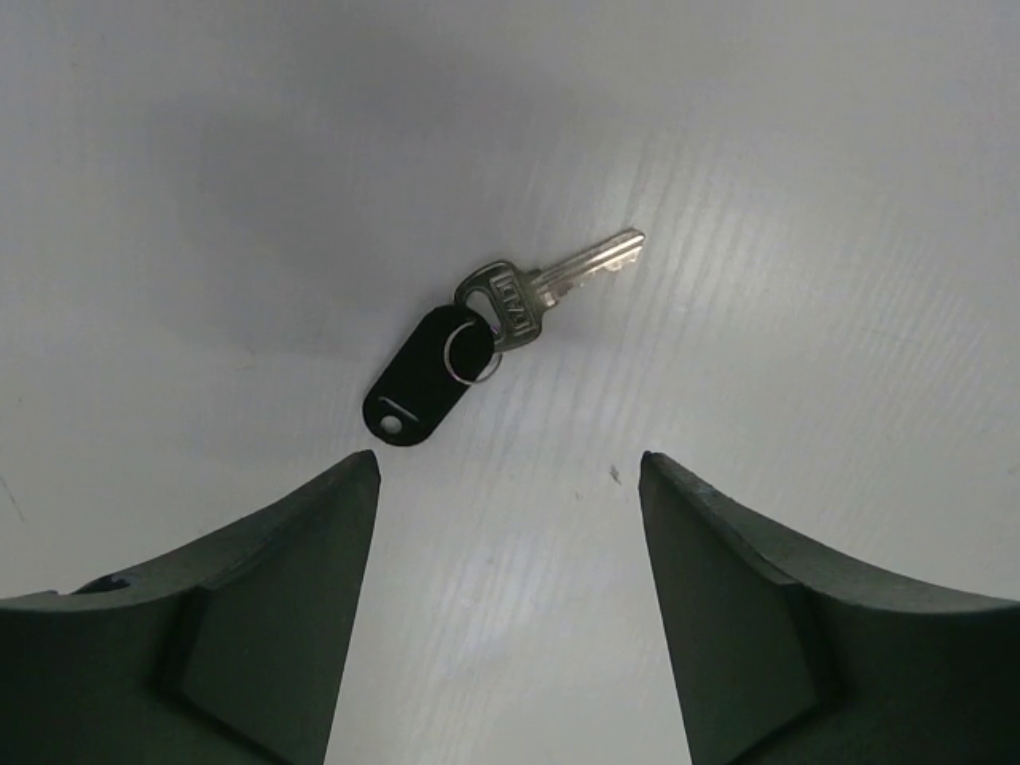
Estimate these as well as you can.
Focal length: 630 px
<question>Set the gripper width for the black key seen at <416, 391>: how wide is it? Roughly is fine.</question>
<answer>about 2 cm</answer>
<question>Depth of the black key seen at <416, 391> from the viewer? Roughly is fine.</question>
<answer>about 18 cm</answer>
